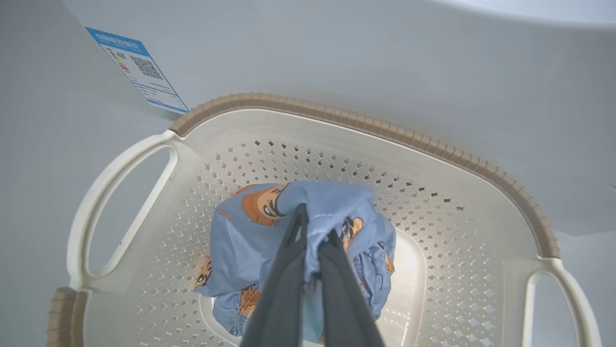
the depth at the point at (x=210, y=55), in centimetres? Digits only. 19.3
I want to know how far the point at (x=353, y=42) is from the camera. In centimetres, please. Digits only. 16.0
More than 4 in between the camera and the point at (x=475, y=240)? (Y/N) Y
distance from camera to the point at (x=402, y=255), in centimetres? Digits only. 28.2
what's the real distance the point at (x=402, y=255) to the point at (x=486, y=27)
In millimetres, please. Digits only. 241
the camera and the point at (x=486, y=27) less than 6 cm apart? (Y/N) N
